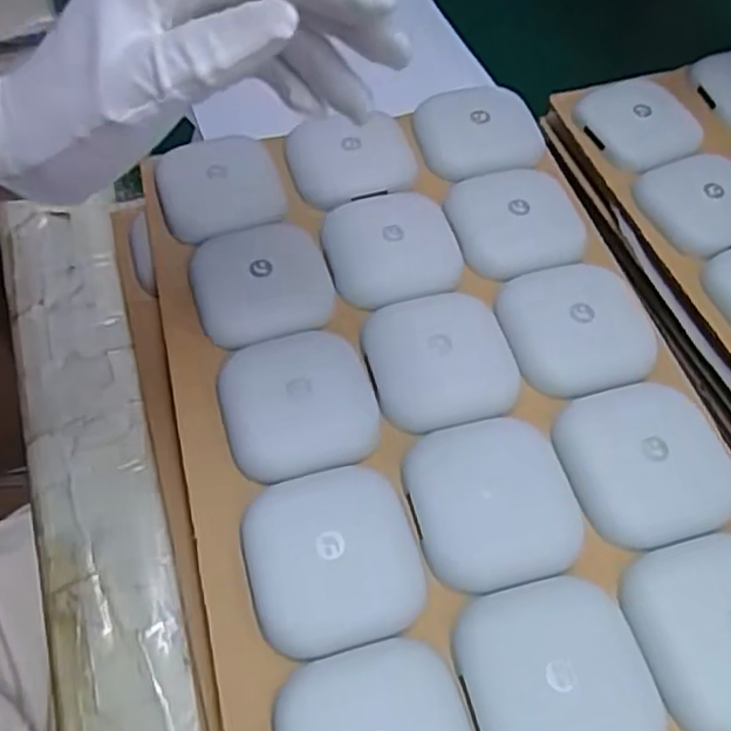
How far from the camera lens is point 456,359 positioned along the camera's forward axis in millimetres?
327

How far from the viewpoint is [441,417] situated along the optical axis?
0.314m

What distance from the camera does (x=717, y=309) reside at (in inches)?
14.84

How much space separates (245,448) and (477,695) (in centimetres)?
12.7

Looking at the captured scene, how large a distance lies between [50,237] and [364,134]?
8.33 inches

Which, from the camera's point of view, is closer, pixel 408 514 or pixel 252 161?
pixel 408 514

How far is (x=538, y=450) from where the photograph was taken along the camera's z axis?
0.310m

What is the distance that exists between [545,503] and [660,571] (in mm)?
47

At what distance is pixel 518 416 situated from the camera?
31.8 centimetres

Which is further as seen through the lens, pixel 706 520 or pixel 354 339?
pixel 354 339

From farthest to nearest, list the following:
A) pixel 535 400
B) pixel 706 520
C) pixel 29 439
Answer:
pixel 29 439 > pixel 535 400 > pixel 706 520

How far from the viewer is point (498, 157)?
395 mm

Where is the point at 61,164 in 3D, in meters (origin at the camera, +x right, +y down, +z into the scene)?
(-0.106, -0.070, 0.257)

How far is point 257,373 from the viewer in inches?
12.67

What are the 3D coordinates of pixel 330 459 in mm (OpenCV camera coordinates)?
(-14, 38, 303)

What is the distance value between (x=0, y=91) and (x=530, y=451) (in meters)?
0.244

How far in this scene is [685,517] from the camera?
0.289 metres

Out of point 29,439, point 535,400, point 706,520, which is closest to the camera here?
point 706,520

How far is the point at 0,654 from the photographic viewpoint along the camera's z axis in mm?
496

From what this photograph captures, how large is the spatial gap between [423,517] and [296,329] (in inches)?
4.00

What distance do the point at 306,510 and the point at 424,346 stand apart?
0.090m

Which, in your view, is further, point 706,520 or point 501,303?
point 501,303

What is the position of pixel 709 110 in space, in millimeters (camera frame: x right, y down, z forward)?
(209, -155, 451)
